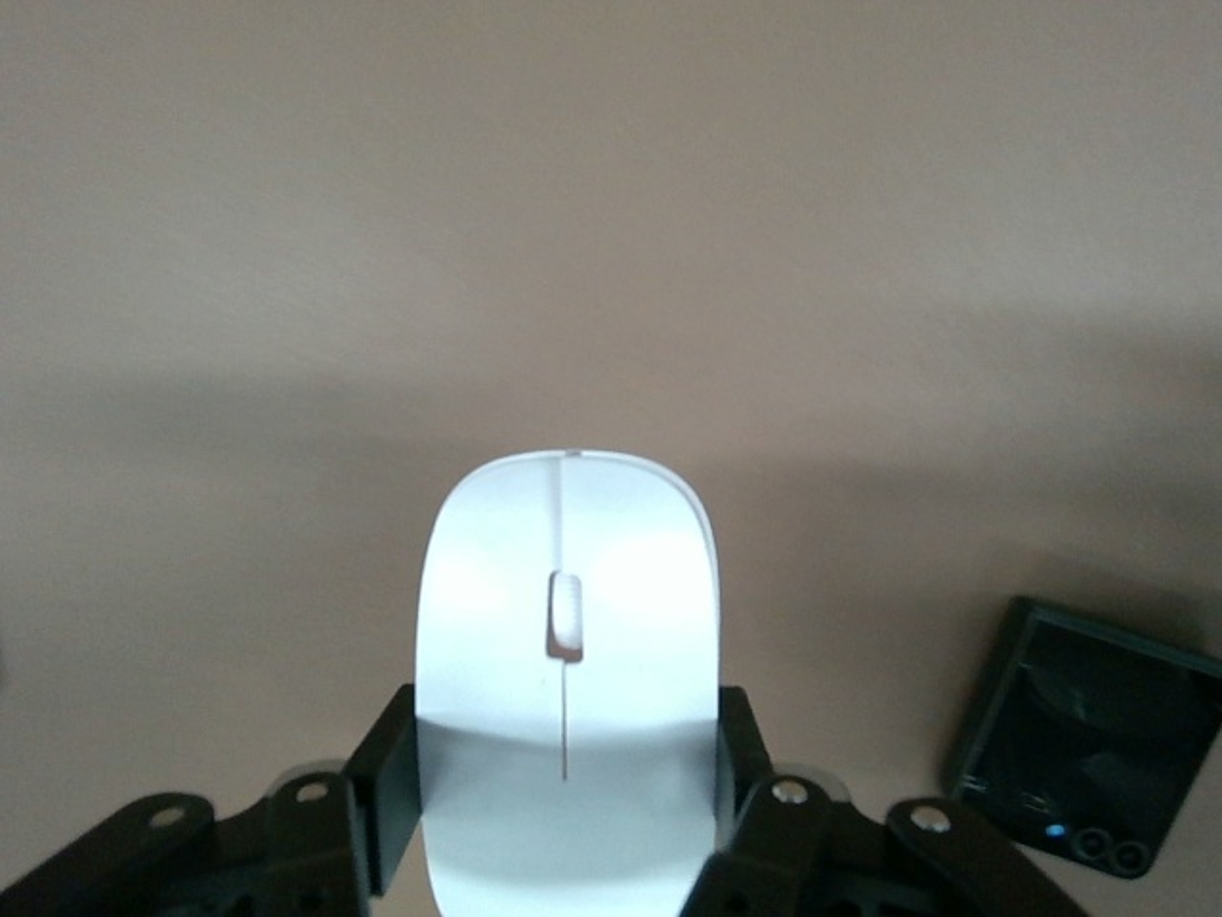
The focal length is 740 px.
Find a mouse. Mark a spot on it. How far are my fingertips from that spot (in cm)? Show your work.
Where the fingertips would meet: pixel (570, 746), depth: about 16.4 cm
Mouse: pixel (569, 619), depth: about 13.1 cm
Forward = object depth - fingertip depth = 13.1 - 16.4 = -3.3 cm
Right of the fingertips: about 0.2 cm
Down from the fingertips: about -3.5 cm
Distance = sqrt(forward^2 + right^2 + down^2) = sqrt((-3.3)^2 + 0.2^2 + (-3.5)^2) = 4.8 cm
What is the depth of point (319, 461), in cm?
27.6
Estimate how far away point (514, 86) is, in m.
0.252
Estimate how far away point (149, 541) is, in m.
0.287
